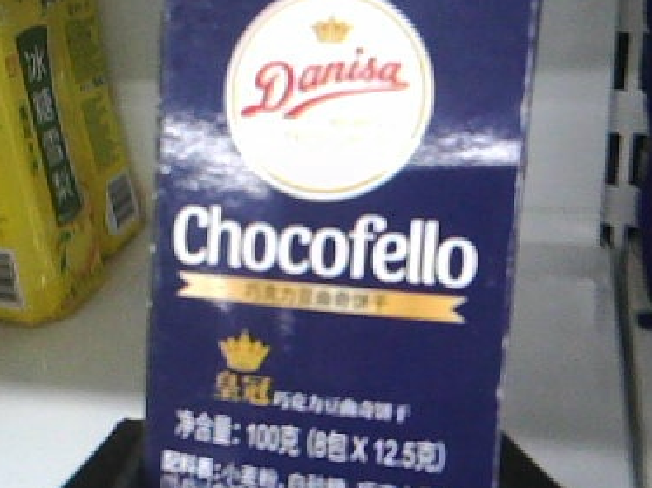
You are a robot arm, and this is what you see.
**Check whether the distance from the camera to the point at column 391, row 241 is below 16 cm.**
Yes

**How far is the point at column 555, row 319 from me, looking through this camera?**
About 39 cm

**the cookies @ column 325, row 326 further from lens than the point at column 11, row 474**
No

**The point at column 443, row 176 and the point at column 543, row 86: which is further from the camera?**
The point at column 543, row 86

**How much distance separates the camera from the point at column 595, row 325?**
About 38 cm

